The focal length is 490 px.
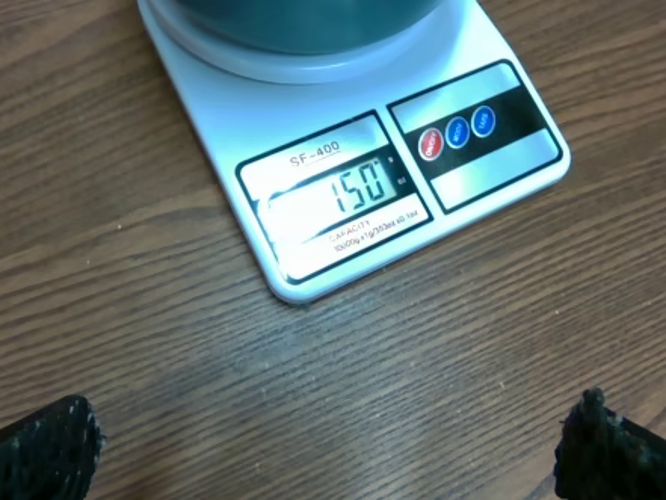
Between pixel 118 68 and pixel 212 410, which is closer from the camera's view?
pixel 212 410

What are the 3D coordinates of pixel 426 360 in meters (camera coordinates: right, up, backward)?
(0.039, -0.046, -0.205)

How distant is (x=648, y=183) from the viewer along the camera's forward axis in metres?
0.24

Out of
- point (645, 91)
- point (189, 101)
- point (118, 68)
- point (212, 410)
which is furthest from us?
point (645, 91)

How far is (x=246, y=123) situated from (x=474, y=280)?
12.1 centimetres

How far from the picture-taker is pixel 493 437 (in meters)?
0.20

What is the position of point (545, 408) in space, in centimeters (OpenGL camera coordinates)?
(8.9, -6.6, -20.2)

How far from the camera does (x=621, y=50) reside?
10.58 inches

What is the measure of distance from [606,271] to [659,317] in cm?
3.1

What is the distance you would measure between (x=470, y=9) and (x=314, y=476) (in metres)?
0.22

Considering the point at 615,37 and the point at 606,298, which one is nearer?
the point at 606,298

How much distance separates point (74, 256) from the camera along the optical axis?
0.21 m

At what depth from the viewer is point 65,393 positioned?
0.621 feet

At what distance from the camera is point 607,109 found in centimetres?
25.5

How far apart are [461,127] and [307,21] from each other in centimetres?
8.6

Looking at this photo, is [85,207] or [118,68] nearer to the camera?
[85,207]

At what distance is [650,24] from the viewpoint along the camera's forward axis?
27.7 cm

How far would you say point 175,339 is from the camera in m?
0.20

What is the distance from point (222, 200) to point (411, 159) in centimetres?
8.6

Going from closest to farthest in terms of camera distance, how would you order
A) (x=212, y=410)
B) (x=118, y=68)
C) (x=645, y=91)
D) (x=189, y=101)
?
(x=212, y=410) → (x=189, y=101) → (x=118, y=68) → (x=645, y=91)

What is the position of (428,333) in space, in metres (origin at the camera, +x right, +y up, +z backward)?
(0.041, -0.035, -0.209)

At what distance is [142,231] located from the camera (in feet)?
0.70

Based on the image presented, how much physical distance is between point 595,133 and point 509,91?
58 millimetres
